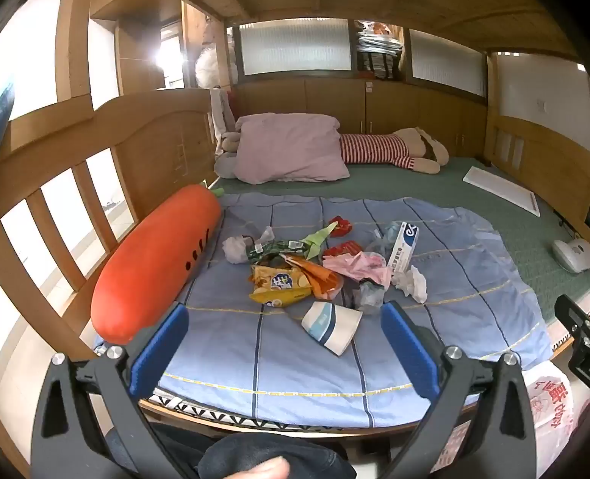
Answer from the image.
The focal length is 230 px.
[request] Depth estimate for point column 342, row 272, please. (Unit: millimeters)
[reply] 436
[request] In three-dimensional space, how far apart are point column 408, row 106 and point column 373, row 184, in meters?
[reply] 0.857
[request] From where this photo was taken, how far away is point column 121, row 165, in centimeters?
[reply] 46.2
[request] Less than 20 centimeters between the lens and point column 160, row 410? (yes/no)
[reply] No.
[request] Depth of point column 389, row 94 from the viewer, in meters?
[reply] 1.214
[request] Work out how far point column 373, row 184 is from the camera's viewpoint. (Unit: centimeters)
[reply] 91.5
